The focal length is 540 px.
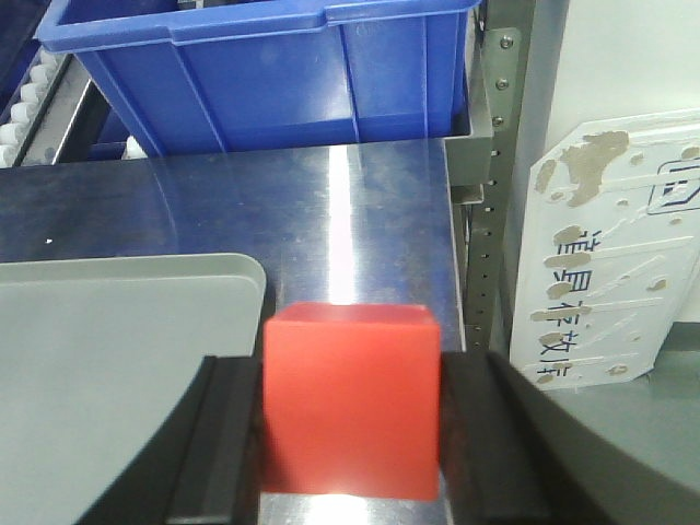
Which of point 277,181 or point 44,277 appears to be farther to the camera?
point 277,181

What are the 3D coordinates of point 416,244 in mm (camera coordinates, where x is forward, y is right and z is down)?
(415, 52, 1)

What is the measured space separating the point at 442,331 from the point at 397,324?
0.872 feet

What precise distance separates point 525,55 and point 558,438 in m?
0.58

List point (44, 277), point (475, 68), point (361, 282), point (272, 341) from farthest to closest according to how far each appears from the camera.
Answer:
point (475, 68) > point (44, 277) > point (361, 282) > point (272, 341)

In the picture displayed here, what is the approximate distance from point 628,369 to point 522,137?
0.63 m

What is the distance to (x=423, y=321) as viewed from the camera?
104 millimetres

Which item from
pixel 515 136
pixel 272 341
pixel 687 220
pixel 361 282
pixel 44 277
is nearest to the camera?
pixel 272 341

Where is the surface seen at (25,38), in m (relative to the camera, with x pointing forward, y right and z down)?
(0.785, -0.463, -0.293)

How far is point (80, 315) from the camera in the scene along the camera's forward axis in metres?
0.41

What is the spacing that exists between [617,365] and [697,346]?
208mm

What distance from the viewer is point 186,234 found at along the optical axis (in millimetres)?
456

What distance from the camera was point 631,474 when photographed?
0.07 meters

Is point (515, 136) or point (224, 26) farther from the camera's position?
point (515, 136)

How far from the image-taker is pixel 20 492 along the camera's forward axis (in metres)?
0.33

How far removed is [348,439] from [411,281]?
292mm

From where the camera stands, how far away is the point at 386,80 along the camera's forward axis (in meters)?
0.46

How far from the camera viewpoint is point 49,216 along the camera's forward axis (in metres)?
0.50

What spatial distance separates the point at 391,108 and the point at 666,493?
0.45m

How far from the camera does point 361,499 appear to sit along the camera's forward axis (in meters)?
0.30

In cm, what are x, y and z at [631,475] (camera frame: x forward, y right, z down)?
(7.2, 3.7, 3.1)

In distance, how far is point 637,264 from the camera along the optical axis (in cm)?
91.0

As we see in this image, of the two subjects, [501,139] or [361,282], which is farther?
[501,139]
